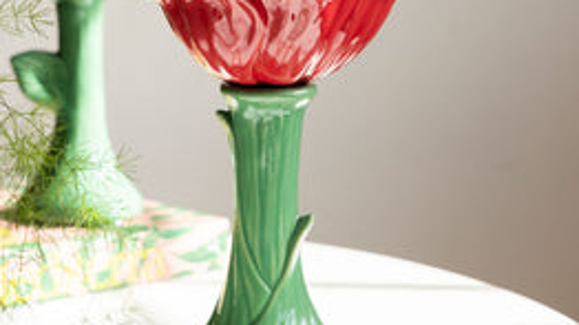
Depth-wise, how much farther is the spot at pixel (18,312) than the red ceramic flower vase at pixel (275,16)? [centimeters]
13.6 cm
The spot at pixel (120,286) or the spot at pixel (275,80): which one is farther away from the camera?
The spot at pixel (120,286)
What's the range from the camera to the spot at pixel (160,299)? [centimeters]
103.8 cm
